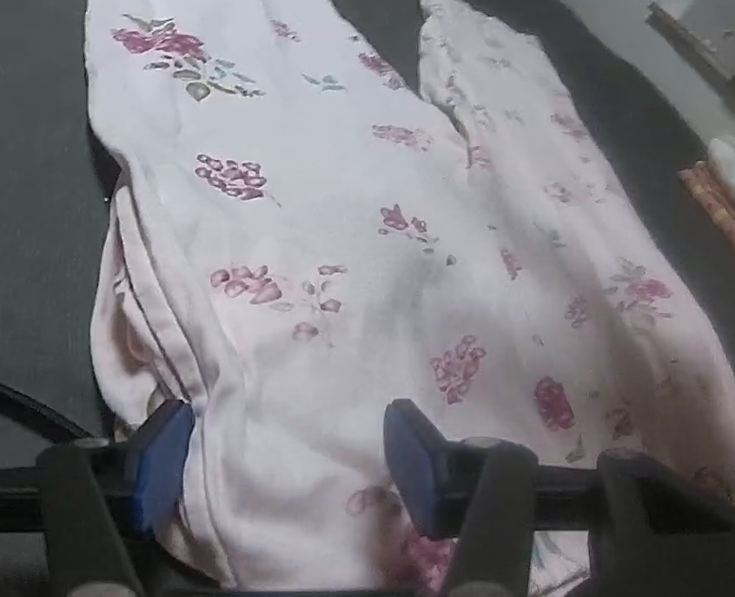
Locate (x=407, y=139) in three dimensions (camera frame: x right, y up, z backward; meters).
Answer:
(0.024, 0.092, -0.370)

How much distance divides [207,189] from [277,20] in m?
0.212

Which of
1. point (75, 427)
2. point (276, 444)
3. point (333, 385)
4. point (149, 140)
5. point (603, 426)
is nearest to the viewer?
point (75, 427)

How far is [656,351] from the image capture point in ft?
1.174

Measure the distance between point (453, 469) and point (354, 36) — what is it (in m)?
0.415

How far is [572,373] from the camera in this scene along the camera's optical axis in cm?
29.5

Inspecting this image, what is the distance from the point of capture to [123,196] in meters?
0.202

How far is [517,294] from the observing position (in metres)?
0.315

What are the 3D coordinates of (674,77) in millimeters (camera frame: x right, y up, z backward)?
(613, 419, -1119)

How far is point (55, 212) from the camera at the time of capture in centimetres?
20.0

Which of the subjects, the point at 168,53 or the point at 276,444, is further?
the point at 168,53

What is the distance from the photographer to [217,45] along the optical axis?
0.324 meters

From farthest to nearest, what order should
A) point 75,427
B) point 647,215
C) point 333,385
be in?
1. point 647,215
2. point 333,385
3. point 75,427

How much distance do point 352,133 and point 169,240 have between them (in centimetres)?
16.1

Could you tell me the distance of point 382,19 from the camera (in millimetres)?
540

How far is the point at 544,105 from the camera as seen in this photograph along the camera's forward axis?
0.600m

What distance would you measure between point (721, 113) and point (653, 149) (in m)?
0.362

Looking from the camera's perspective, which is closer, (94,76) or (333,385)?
(333,385)

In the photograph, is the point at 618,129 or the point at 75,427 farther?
the point at 618,129

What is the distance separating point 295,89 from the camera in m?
0.333

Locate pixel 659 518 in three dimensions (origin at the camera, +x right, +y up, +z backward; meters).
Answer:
(0.046, -0.034, -0.089)

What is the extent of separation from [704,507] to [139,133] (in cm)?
22.7

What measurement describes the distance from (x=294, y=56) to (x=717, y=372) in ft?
1.085
